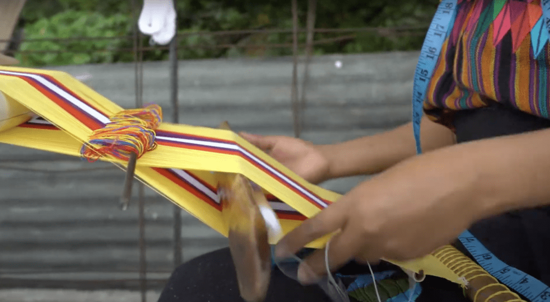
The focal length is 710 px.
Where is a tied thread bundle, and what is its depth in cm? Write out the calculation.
Pixel: (124, 134)
Edges: (83, 156), (161, 116)
Size in the image = sqrt((161 - 83)^2 + (156 - 116)^2) = 88 px
Actual size ≈ 9.0 cm
Depth = focal length * actual size / size in the image = 710 * 9.0 / 88 = 72.6 cm
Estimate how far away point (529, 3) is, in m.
0.789
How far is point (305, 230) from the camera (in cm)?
71.0
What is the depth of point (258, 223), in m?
0.698
